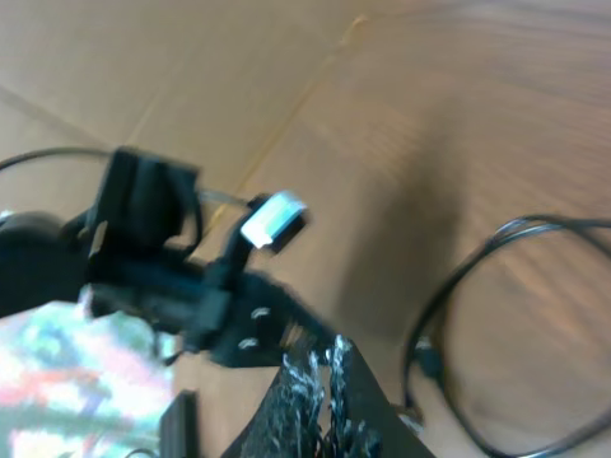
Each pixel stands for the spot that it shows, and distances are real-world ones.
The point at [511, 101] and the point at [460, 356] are 9.3 in apart.
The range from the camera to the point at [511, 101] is 14.5 in.
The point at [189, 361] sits 25.4 in from the camera.
